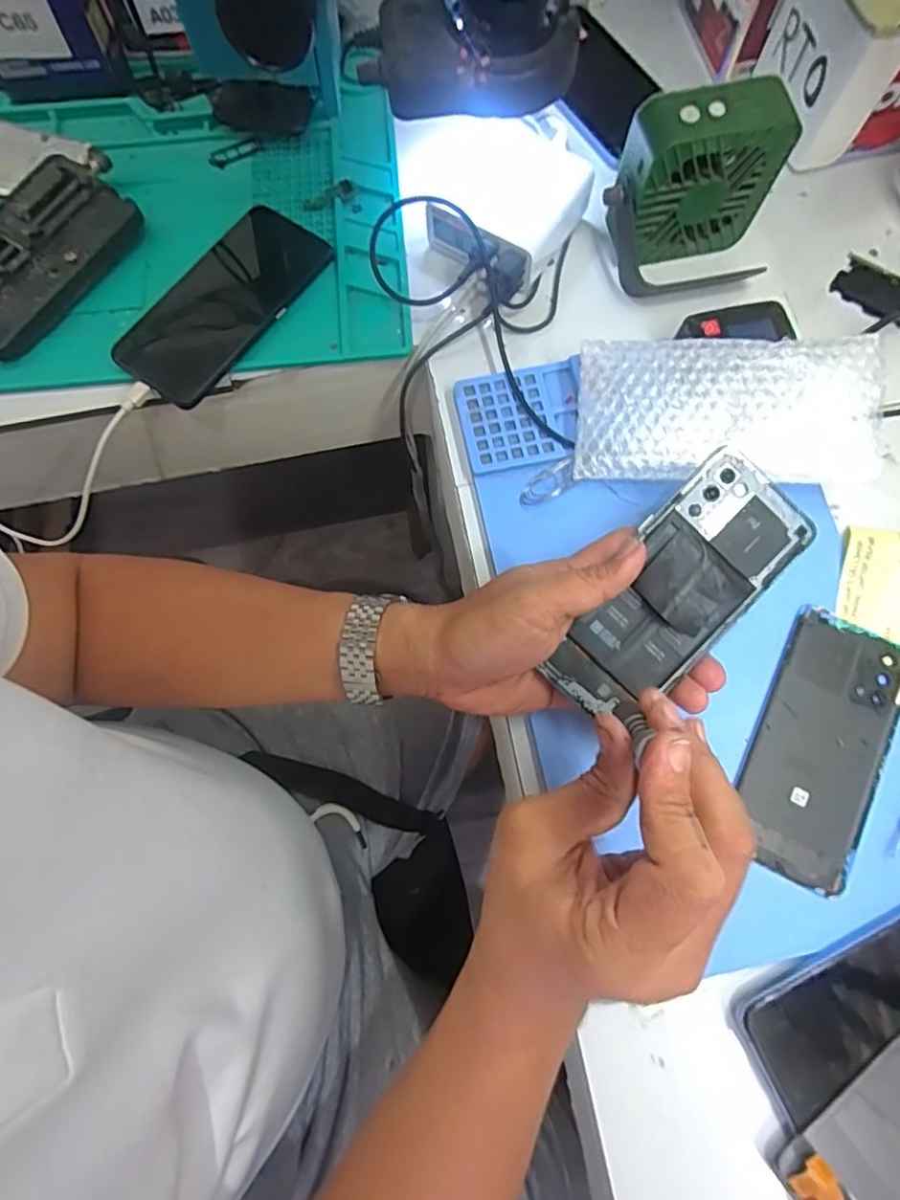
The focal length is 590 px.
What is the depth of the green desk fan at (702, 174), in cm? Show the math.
Edges: (702, 85), (702, 288)
Physical size across the line of sight ≈ 13.5 cm
Size in the image = 288 − 85 = 203 px
Distance from the camera = focal length × physical size / size in the image = 590 × 13.5 / 203 = 39.2 cm
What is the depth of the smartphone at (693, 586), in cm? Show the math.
Edges: (772, 483), (568, 697)
Physical size across the line of sight ≈ 15.8 cm
Size in the image = √((772 − 568)² + (697 − 483)²) = 296 px
Distance from the camera = focal length × physical size / size in the image = 590 × 15.8 / 296 = 31.5 cm
